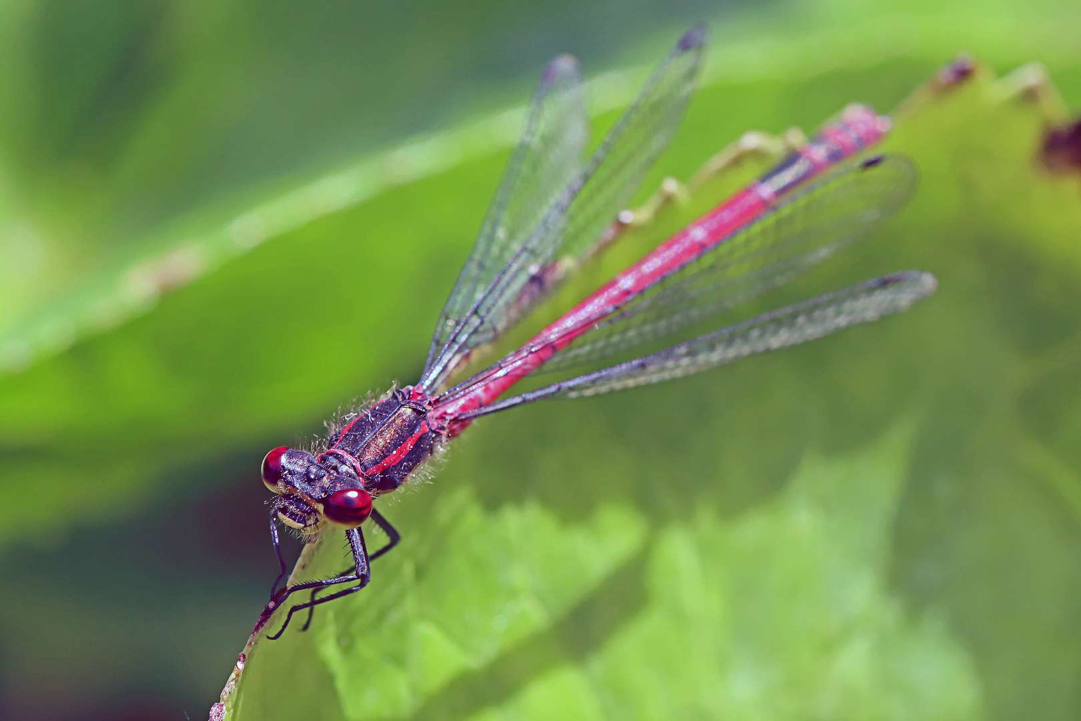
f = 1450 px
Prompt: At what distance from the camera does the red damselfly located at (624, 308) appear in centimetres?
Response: As far as I can tell, the red damselfly located at (624, 308) is 6 cm from the camera.

